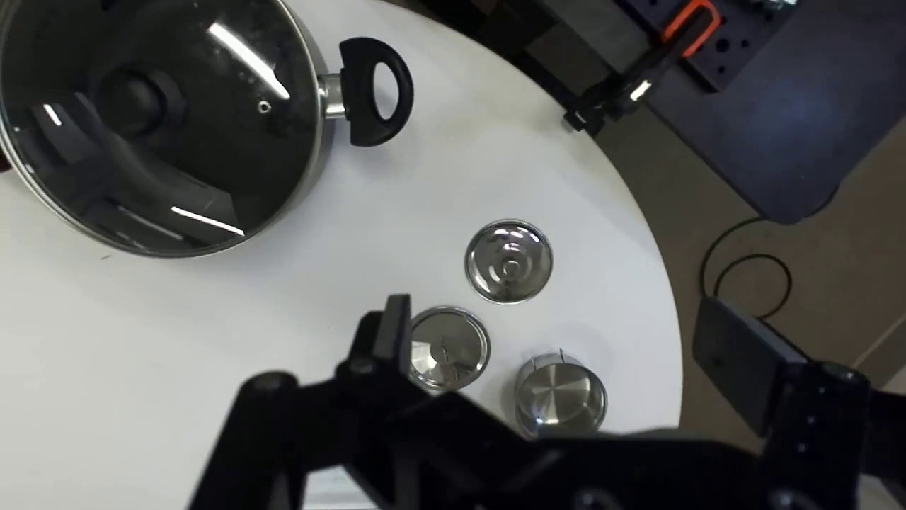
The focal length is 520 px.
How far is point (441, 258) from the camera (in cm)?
55.4
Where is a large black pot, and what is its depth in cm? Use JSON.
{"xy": [163, 128], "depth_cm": 39.6}
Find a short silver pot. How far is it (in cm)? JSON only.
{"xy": [560, 397], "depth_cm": 55.2}
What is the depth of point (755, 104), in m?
0.433
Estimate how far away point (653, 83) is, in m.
0.403
